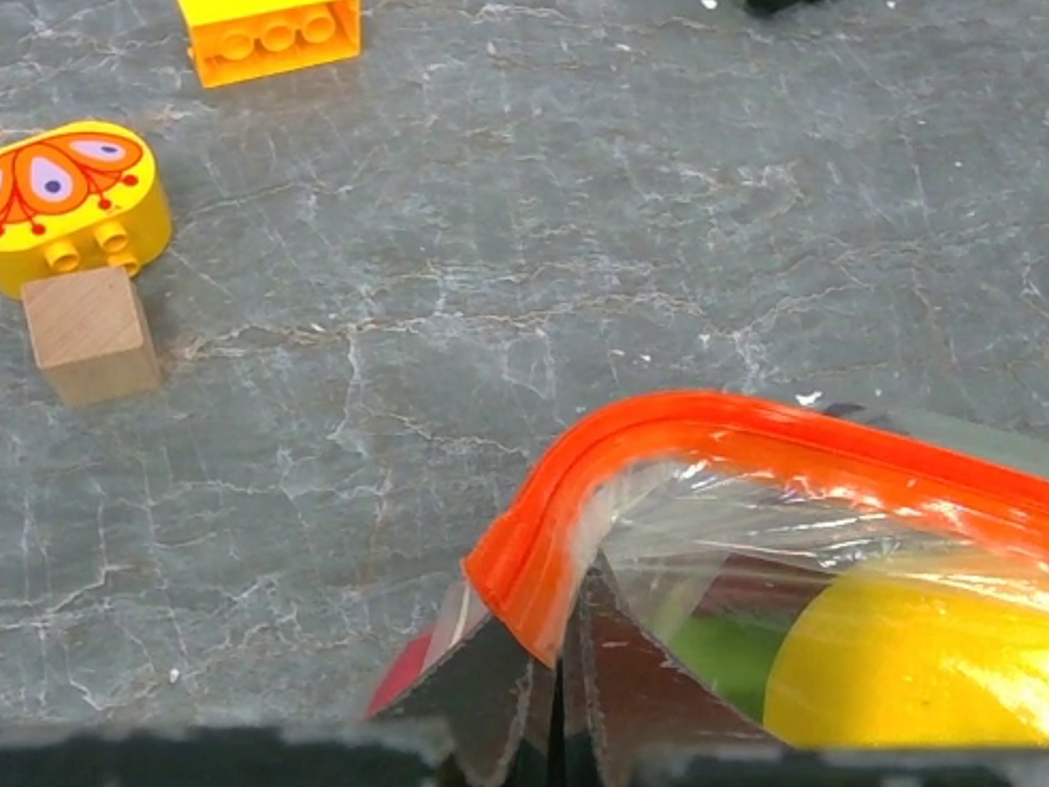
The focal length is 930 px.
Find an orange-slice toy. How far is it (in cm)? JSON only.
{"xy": [58, 197], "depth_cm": 28.9}
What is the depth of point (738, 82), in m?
0.41
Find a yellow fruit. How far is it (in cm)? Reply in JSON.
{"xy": [998, 685], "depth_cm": 14.7}
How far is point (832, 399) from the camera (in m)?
0.36
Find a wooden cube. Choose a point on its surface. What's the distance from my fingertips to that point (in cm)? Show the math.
Where the fingertips would meet: pixel (563, 566), depth ≈ 14.9 cm
Wooden cube: pixel (90, 335), depth ≈ 27.6 cm
Forward = object depth - fingertip depth = 27.6 - 14.9 = 12.7 cm
Right of the fingertips ≈ -14.4 cm
Down from the fingertips ≈ -5.3 cm
Total distance = √(forward² + right² + down²) = √(12.7² + (-14.4)² + (-5.3)²) = 19.9 cm
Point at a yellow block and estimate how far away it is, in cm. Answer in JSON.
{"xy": [267, 11], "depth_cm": 33.5}
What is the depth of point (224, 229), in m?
0.33
